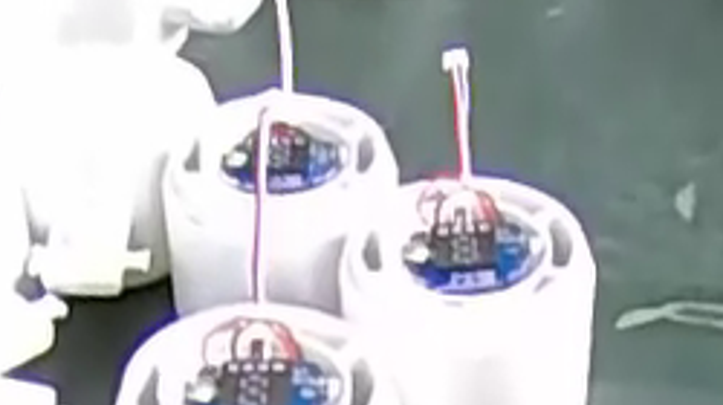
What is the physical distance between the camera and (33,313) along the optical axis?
40.9 cm

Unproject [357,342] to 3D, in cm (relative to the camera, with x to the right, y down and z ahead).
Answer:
(-0.1, 3.0, 36.0)

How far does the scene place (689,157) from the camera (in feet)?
1.70

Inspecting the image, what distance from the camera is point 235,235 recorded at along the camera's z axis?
1.337ft

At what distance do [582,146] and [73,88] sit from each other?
0.15 m

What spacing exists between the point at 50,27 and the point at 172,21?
0.183ft

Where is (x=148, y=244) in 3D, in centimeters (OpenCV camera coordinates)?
(-5.5, 1.1, 44.1)

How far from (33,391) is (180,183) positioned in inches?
2.42

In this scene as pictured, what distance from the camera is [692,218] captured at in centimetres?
49.2

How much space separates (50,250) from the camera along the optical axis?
43.5 cm

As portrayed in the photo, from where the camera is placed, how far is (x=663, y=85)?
54.7 cm

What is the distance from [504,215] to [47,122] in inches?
5.33

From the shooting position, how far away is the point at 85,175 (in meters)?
0.45

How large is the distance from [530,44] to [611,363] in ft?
0.52

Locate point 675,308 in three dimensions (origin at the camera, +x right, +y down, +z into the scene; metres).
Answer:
(0.085, 0.028, 0.453)

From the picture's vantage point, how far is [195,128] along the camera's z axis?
442 millimetres

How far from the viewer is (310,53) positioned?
598 millimetres

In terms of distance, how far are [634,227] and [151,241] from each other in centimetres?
14.0
